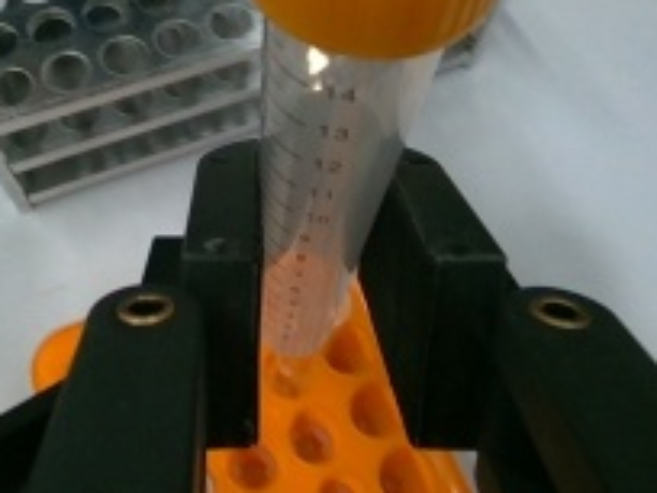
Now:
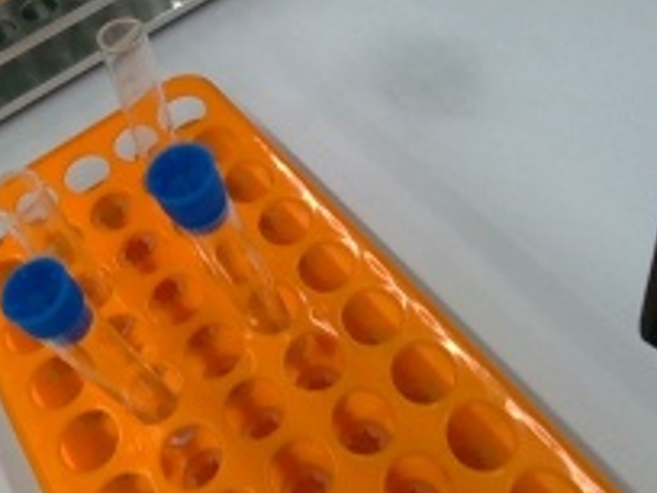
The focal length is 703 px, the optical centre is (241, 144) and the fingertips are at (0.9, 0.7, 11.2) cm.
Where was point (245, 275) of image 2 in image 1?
out of view
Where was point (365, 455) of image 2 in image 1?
out of view
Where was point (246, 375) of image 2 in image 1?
out of view
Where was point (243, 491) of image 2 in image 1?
out of view
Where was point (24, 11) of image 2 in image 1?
[166, 81]
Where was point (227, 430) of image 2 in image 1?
out of view
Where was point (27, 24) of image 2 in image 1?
[168, 99]
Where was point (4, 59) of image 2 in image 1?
[133, 132]
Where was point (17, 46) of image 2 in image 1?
[151, 122]
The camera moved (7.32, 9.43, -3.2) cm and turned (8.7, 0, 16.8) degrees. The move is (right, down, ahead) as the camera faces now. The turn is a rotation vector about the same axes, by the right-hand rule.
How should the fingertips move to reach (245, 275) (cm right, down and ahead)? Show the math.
Same point in image 1: out of view, so can't triangulate
Depth ≈ 20.5 cm
Right of the camera = (x − centre x) × depth / focal length = (245 − 241) × 20.5 / 703 = 0.1 cm
Down from the camera = (y − centre y) × depth / focal length = (275 − 144) × 20.5 / 703 = 3.8 cm
Offset = (right, down, depth) − fingertips = (0.1, 3.8, 20.5) − (0.9, 0.7, 11.2) = (-0.8, 3.1, 9.3) cm
Would the fingertips close on that exact spot? no
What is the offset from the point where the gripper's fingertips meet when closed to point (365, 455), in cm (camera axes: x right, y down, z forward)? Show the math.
Same point in image 1: out of view, so can't triangulate
Depth ≈ 19.3 cm
Right of the camera = (x − centre x) × depth / focal length = (365 − 241) × 19.3 / 703 = 3.4 cm
Down from the camera = (y − centre y) × depth / focal length = (455 − 144) × 19.3 / 703 = 8.5 cm
Offset = (right, down, depth) − fingertips = (3.4, 8.5, 19.3) − (0.9, 0.7, 11.2) = (2.5, 7.8, 8.1) cm
Would the fingertips close on that exact spot? no
